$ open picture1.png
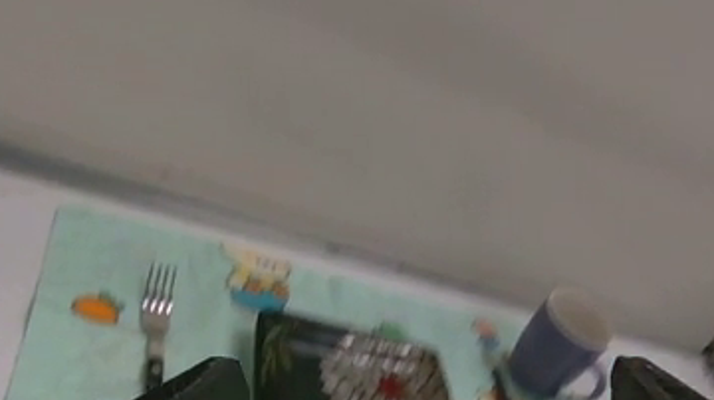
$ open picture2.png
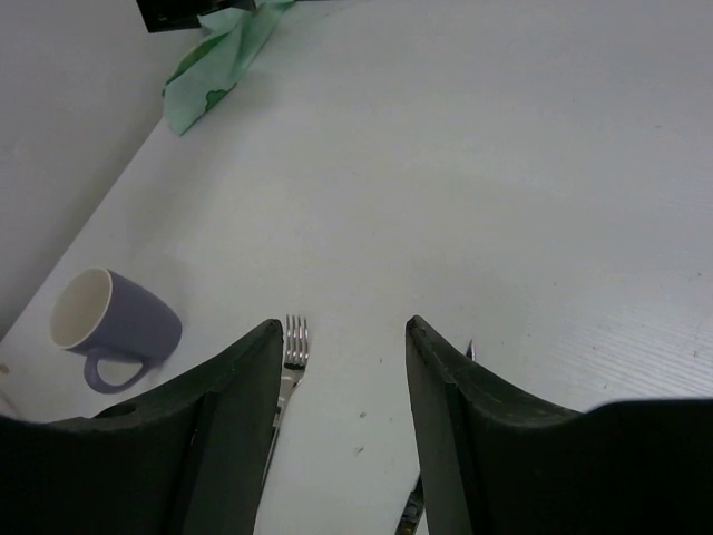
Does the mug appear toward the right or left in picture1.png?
right

